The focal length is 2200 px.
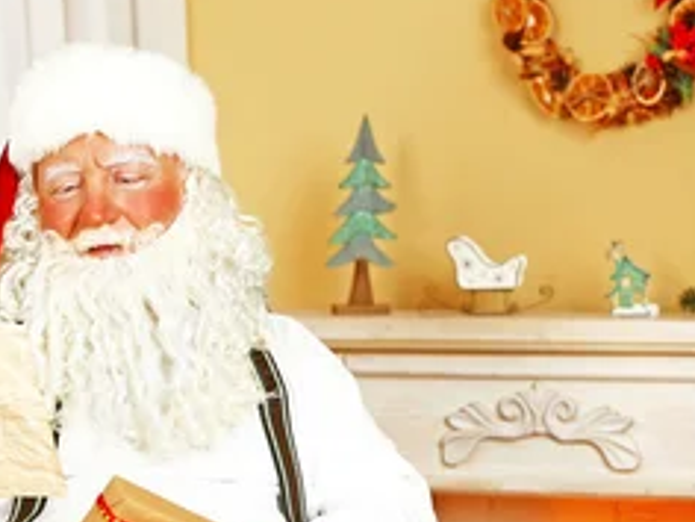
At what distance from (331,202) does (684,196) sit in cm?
74

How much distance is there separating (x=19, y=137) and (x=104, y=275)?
0.27 meters

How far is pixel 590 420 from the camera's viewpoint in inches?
152

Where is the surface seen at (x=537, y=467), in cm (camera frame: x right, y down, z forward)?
(33, 36, 390)

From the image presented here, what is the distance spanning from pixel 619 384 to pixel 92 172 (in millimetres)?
1249

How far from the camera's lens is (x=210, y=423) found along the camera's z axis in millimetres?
2818

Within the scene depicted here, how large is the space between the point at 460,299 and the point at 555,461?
0.54m

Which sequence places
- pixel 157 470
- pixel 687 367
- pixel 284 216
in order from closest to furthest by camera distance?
pixel 157 470 → pixel 687 367 → pixel 284 216

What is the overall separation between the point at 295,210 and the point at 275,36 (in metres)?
0.35

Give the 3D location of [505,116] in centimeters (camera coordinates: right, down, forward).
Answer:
(30, -28, 428)

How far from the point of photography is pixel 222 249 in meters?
2.95

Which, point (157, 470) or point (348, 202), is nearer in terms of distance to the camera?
point (157, 470)

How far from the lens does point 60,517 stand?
2744 mm

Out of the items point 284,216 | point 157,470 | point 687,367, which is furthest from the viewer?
point 284,216

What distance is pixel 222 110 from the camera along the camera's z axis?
456 centimetres

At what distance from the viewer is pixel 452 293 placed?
14.2ft

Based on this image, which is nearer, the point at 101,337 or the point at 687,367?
the point at 101,337

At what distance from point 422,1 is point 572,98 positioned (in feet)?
1.29

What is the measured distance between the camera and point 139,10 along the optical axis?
433 cm

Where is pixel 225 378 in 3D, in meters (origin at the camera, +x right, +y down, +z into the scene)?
(-0.16, 0.15, 2.85)

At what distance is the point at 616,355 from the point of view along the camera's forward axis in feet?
12.6

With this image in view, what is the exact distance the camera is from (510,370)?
391 centimetres
